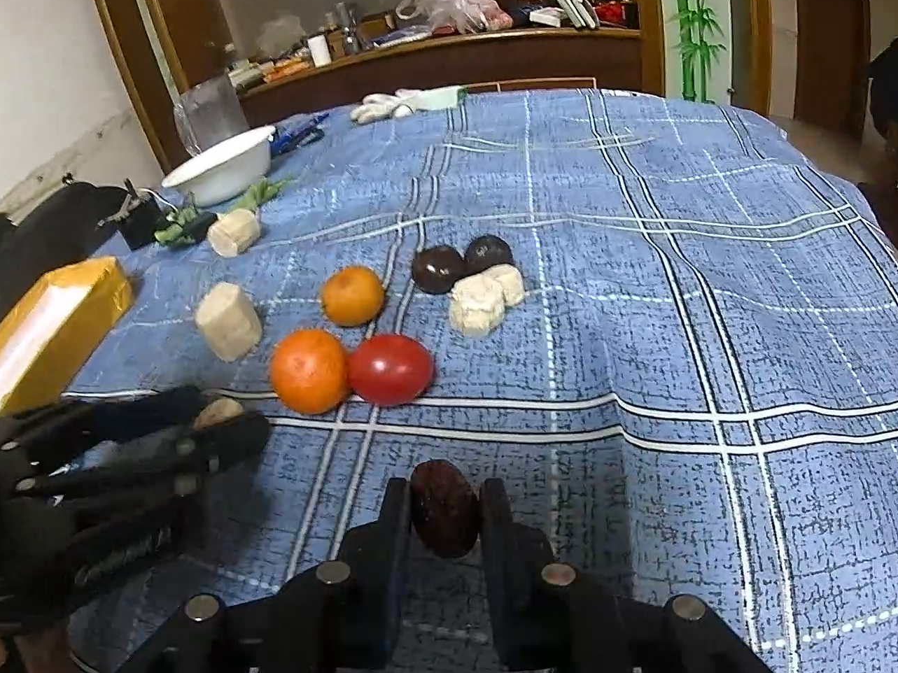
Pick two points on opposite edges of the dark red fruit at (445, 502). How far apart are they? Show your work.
True span ≈ 2.9 cm
Endpoints: (445, 459), (447, 559)
Apparent span = √((447 - 445)² + (559 - 459)²) = 100 px
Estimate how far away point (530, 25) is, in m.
0.648
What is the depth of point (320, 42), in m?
0.737
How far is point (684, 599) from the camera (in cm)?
6.3
